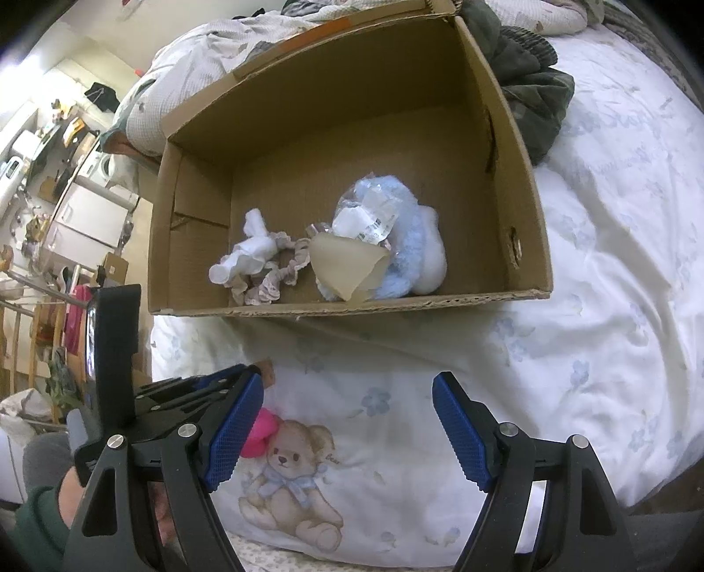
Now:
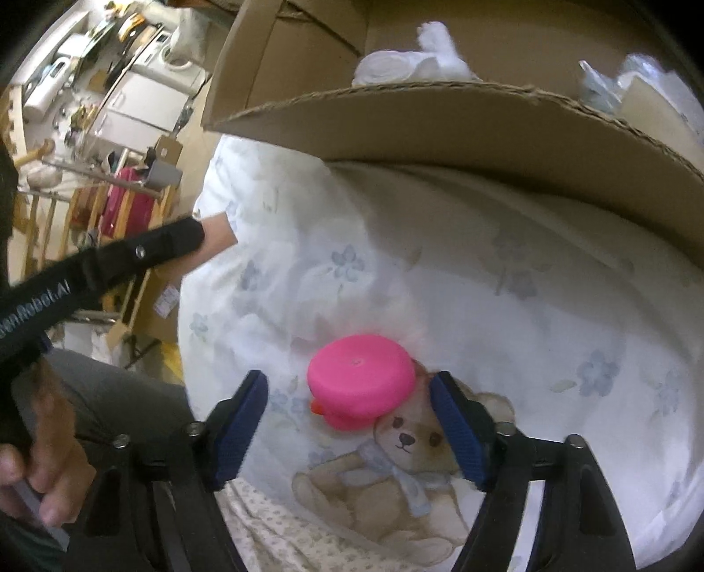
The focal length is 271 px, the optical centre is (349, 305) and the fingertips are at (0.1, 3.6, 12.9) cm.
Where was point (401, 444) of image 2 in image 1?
[280, 463]
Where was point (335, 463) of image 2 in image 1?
[254, 483]
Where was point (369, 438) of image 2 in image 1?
[266, 463]
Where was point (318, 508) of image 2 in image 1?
[257, 521]
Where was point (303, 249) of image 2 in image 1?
[216, 366]
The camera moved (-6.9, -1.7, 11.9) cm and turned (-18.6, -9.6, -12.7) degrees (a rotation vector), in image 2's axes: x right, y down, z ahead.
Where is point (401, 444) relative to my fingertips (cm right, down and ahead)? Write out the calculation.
In image 1: (280, 463)
Lens distortion: too large to triangulate
Estimated depth ≈ 12.1 cm
Right of the camera ≈ 2.6 cm
Down from the camera ≈ 7.0 cm
Offset = (right, down, depth) − fingertips = (2.6, 7.0, 12.1) − (0.1, 3.6, 12.9) = (2.5, 3.4, -0.8) cm
Between the fingers? no
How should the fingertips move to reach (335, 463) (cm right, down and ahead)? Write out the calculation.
In image 1: (254, 483)
Lens distortion: too large to triangulate
Estimated depth ≈ 13.6 cm
Right of the camera ≈ -0.8 cm
Down from the camera ≈ 9.0 cm
Offset = (right, down, depth) − fingertips = (-0.8, 9.0, 13.6) − (0.1, 3.6, 12.9) = (-0.9, 5.4, 0.7) cm
Between the fingers? no
